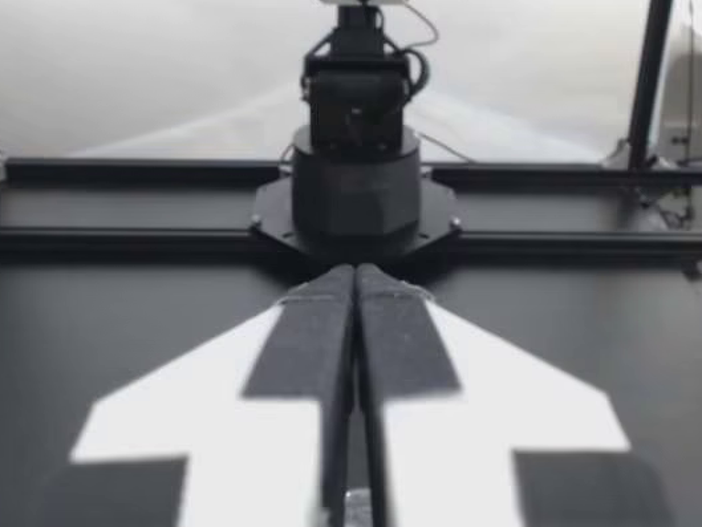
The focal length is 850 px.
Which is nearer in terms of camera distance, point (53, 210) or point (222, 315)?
point (222, 315)

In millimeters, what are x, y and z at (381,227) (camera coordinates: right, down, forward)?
(27, -32, 763)

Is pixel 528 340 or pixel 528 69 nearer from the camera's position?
pixel 528 340

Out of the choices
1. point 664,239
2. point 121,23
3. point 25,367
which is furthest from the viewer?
point 121,23

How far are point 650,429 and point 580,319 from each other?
13.8 cm

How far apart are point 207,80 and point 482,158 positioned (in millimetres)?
359

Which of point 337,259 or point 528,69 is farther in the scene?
point 528,69

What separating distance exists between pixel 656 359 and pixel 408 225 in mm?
255

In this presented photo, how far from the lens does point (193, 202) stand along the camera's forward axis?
0.903m

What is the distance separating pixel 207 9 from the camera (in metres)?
1.000

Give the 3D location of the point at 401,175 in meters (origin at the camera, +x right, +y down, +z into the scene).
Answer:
(0.045, -0.079, 0.757)

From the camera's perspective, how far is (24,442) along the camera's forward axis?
0.573m

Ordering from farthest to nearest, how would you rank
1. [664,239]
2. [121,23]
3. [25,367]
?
1. [121,23]
2. [664,239]
3. [25,367]

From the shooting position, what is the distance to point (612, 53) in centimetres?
99.0

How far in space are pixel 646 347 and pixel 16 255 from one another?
1.865 feet

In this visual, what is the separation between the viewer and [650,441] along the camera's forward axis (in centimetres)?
56.3

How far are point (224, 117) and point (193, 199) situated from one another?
20.7 centimetres

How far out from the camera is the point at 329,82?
69.5 cm

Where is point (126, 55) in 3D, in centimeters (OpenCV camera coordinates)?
(-26.8, -25.0, 101.3)

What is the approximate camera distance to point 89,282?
755 millimetres

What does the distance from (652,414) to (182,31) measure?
27.67 inches

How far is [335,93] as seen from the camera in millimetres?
702

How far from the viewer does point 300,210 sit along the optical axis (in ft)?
2.578
